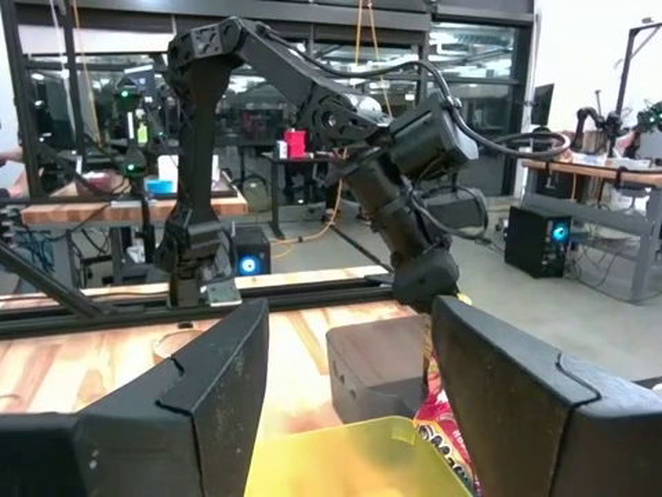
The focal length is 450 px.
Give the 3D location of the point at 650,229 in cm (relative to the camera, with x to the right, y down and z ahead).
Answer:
(214.3, -12.6, 305.1)

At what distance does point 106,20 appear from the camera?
4268 mm

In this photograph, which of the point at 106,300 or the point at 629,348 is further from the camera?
the point at 629,348

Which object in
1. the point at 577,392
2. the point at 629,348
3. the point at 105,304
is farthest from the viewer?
the point at 629,348

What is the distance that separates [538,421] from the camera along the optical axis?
2.60 inches

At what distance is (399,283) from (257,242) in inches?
90.68

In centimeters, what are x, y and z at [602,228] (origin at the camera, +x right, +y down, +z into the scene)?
(214.4, -15.9, 359.4)

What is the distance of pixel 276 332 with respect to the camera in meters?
0.677

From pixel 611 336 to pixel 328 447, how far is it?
111.16 inches

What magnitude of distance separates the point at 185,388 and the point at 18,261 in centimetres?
70.9

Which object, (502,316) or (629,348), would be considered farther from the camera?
(502,316)

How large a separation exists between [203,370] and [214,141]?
2.038ft

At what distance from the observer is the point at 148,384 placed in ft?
0.212

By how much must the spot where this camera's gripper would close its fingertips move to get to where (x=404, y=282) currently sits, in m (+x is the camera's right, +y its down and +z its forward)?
(0.063, 0.014, 0.322)

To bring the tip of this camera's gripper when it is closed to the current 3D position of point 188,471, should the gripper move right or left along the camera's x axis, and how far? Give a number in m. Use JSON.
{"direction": "left", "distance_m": 0.026}

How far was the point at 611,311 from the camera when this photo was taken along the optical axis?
2.995 metres

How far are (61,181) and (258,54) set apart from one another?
6.332 ft

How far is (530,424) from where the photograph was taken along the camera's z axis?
68 millimetres

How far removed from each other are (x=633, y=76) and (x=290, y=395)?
4.380 m

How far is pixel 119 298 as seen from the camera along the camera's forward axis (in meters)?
0.760

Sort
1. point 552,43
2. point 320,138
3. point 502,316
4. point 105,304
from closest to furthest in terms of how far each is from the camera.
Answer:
point 320,138, point 105,304, point 502,316, point 552,43

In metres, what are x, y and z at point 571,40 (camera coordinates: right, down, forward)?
(2.343, -2.023, 4.394)

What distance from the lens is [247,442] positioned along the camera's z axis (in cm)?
8.5

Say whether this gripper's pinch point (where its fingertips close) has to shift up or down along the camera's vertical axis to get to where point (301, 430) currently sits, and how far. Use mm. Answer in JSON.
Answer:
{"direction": "down", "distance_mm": 169}

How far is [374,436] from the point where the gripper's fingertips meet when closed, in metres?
0.301

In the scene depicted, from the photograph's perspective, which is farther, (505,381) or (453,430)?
(453,430)

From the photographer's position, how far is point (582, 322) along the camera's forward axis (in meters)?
2.824
